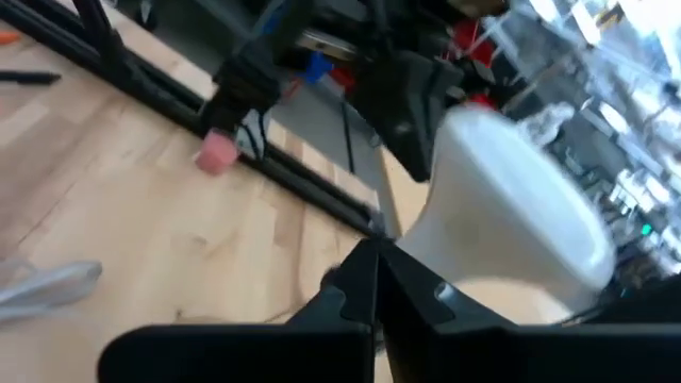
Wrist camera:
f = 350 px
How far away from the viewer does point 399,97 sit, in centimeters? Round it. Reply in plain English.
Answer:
Point 399,97 has a depth from the camera of 22 cm.
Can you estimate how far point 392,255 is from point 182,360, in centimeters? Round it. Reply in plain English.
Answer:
Point 182,360 and point 392,255 sit about 6 cm from each other.
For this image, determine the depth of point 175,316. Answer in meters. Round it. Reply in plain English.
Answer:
Point 175,316 has a depth from the camera of 0.32 m.
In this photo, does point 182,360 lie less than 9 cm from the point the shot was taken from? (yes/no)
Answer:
Yes.
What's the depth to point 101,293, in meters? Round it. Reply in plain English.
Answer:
Point 101,293 sits 0.29 m from the camera.
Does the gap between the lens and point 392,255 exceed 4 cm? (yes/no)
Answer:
Yes.
